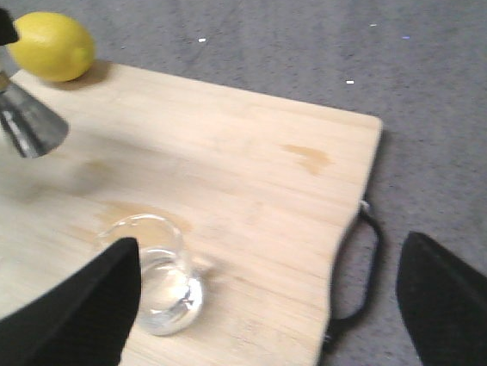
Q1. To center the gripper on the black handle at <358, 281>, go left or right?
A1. Right.

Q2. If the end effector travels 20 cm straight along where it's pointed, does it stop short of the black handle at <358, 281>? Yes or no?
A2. No.

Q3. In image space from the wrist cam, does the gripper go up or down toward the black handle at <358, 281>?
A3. Down.

